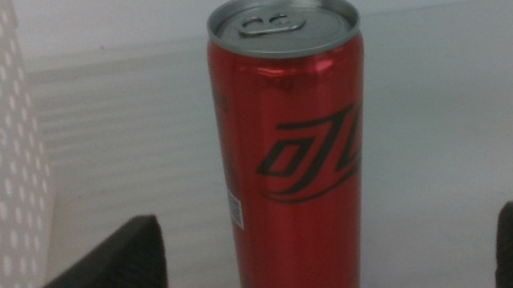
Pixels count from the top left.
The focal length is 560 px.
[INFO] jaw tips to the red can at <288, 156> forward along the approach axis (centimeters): 7.0
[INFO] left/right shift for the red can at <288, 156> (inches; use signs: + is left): 0.5
